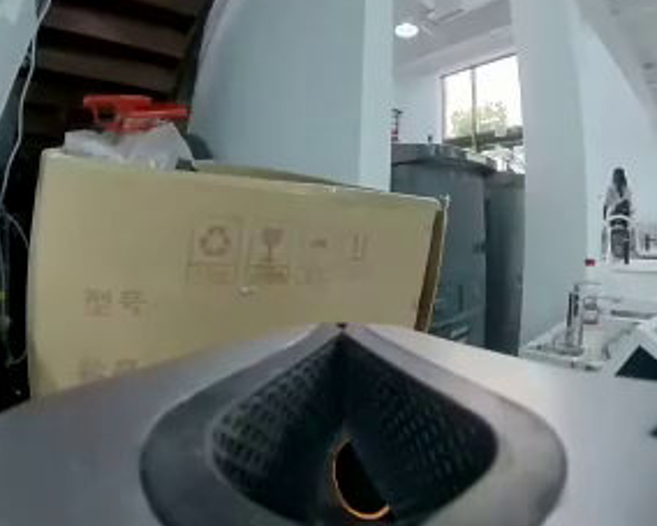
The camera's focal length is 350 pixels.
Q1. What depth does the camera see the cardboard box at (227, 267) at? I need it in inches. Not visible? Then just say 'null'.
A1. 14.5 inches.

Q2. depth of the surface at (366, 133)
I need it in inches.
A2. 29.3 inches.

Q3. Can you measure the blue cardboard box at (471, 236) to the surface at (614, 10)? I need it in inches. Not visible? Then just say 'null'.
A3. null

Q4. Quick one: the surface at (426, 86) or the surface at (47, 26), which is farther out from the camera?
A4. The surface at (426, 86).

